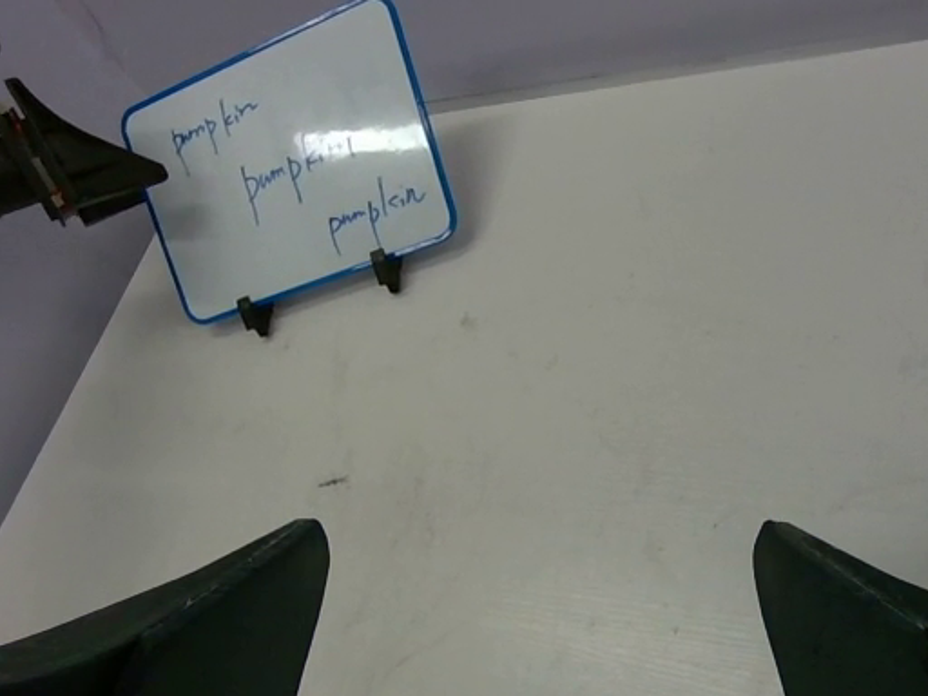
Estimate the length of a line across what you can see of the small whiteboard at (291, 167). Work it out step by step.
Actual span ≈ 20.4 cm
Edges: (251, 51), (330, 277)
Span in pixels = sqrt((330 - 251)^2 + (277 - 51)^2) = 239 px
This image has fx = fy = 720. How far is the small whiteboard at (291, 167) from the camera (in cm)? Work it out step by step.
Distance from the camera = focal length * actual span / span in pixels = 720 * 20.4 / 239 = 61.5 cm
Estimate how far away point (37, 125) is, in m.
0.562
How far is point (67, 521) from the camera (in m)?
0.681
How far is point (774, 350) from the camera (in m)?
0.473
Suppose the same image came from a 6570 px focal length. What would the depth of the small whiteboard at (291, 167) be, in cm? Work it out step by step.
Distance from the camera = focal length * actual span / span in pixels = 6570 * 20.4 / 239 = 560.8 cm
